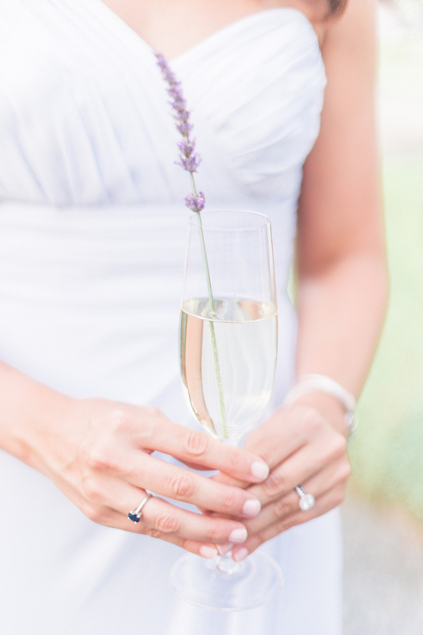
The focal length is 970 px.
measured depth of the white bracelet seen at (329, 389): 65.8 cm
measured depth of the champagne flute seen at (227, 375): 53.8 cm
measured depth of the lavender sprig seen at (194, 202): 48.4 cm
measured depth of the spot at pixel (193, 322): 53.7 cm
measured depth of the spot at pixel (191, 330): 54.0 cm
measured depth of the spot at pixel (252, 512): 54.5 cm
